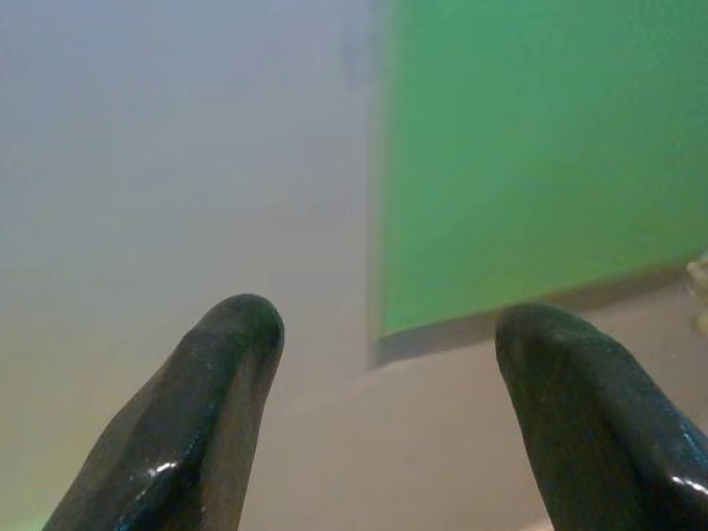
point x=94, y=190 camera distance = 0.275 meters
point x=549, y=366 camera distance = 0.080 meters
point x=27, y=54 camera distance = 0.232 meters
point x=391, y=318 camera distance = 0.415 meters
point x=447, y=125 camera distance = 0.331 meters
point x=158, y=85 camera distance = 0.259 meters
